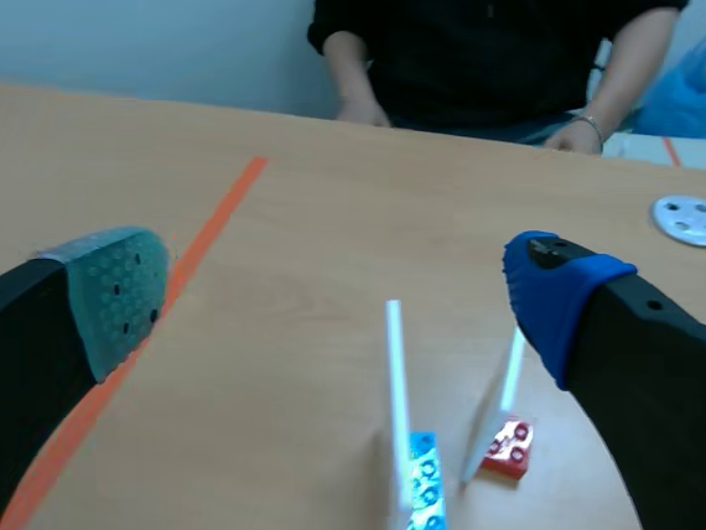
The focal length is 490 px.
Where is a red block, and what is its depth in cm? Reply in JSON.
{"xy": [507, 456], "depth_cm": 31.9}
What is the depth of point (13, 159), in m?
0.569
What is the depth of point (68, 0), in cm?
87.9
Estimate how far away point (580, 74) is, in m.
0.800
